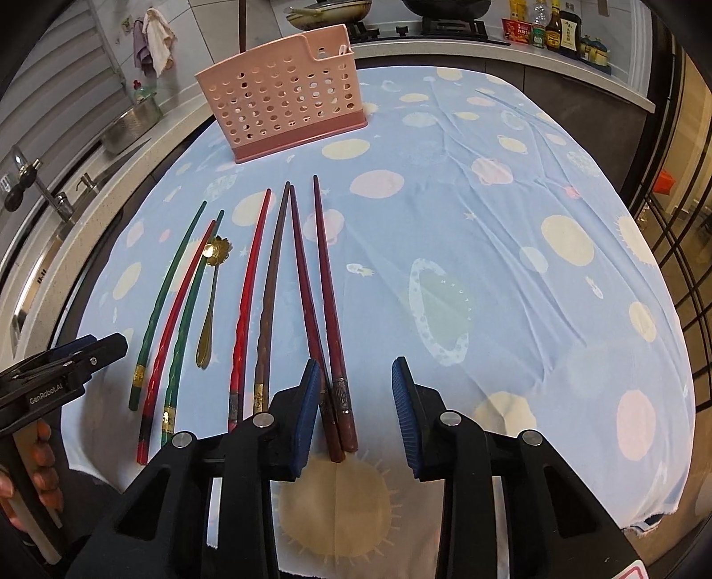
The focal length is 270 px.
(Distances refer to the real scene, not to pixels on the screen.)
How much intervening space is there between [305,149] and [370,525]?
352mm

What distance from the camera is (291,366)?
157mm

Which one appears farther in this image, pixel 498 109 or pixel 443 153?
pixel 498 109

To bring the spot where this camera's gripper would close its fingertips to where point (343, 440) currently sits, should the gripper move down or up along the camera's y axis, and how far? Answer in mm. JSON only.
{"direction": "down", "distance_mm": 36}

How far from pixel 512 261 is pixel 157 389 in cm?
27.6

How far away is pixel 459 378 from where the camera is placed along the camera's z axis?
0.447ft

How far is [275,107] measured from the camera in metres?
0.259

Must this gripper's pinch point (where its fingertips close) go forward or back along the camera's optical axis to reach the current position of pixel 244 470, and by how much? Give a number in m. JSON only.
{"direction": "back", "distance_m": 0.074}

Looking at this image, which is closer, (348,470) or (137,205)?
(348,470)

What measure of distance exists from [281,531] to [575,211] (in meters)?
0.322

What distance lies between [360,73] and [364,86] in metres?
0.053

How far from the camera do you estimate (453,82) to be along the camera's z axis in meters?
0.370

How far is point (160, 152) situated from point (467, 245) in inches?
22.69

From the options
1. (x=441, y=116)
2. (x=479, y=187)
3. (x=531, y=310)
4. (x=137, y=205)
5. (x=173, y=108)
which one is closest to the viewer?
(x=531, y=310)

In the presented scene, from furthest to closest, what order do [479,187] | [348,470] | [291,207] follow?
[291,207] → [479,187] → [348,470]

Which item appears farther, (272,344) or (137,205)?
(137,205)

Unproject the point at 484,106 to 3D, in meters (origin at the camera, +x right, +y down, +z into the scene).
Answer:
(0.190, -0.289, 0.306)

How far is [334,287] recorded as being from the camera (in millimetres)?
181

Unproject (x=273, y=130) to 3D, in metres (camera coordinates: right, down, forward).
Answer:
(-0.105, -0.210, 0.285)

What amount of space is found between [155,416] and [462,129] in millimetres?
417

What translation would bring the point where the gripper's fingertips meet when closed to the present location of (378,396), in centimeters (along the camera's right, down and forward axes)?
(1.0, 1.5, 1.1)

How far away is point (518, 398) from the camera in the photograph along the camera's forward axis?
123 mm

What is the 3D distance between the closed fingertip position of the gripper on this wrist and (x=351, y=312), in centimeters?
4.9

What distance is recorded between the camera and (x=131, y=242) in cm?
28.3

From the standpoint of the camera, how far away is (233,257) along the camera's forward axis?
8.52 inches

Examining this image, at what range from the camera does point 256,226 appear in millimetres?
231

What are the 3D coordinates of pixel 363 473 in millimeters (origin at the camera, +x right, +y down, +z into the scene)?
(3, 87, 119)
